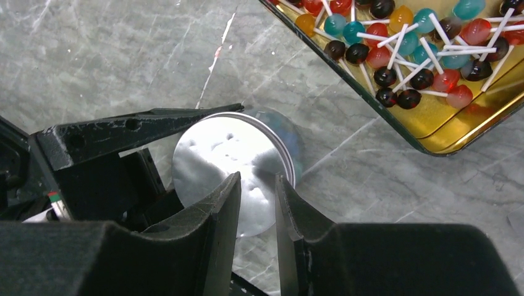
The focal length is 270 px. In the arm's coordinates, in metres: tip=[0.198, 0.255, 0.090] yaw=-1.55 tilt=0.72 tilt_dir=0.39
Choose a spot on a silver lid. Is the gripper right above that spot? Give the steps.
Silver lid: pixel (230, 144)
Spot straight below the gripper: (264, 173)
Error right in the picture ~ -0.022 m
Error up in the picture ~ 0.016 m
Picture right, in the arm's axes = (cos(yaw), sin(yaw)) = (cos(-1.55), sin(-1.55)) = (0.021, -1.000)
Picture up, in the arm's axes = (-sin(yaw), cos(yaw)) = (1.000, 0.021)
Move = error right * picture right + error up * picture up = -0.022 * (0.021, -1.000) + 0.016 * (1.000, 0.021) = (0.016, 0.022) m
New position = tip + move = (0.198, 0.255) + (0.016, 0.022) = (0.214, 0.277) m
Distance to move = sqrt(0.016**2 + 0.022**2) = 0.027 m
Lined up (within 0.02 m)? 0.027 >= 0.02, so no
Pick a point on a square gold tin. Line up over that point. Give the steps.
Square gold tin: pixel (437, 127)
Spot straight below the gripper: (264, 173)
Error right in the picture ~ 0.106 m
Error up in the picture ~ 0.023 m
Picture right, in the arm's axes = (cos(yaw), sin(yaw)) = (cos(-1.55), sin(-1.55)) = (0.021, -1.000)
Picture up, in the arm's axes = (-sin(yaw), cos(yaw)) = (1.000, 0.021)
Move = error right * picture right + error up * picture up = 0.106 * (0.021, -1.000) + 0.023 * (1.000, 0.021) = (0.025, -0.106) m
New position = tip + move = (0.198, 0.255) + (0.025, -0.106) = (0.223, 0.149) m
Distance to move = sqrt(0.025**2 + (-0.106)**2) = 0.109 m
Lined up to begin with (within 0.02 m)? 0.109 >= 0.02, so no
